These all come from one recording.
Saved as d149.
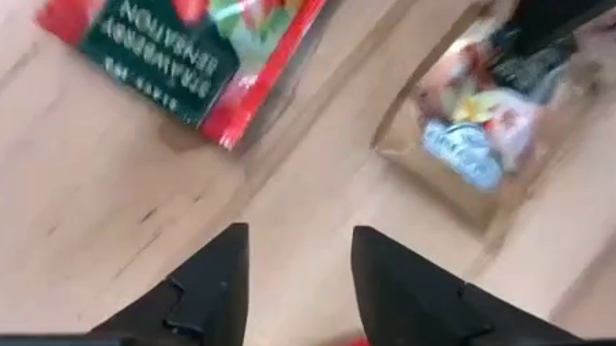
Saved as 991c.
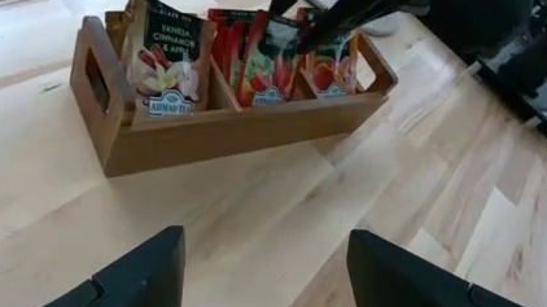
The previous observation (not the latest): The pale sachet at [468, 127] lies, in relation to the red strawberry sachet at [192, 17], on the right side of it in the image.
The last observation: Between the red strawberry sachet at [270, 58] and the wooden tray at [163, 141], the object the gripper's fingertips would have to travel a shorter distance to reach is the wooden tray.
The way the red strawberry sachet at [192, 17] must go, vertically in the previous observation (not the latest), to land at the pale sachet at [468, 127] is down.
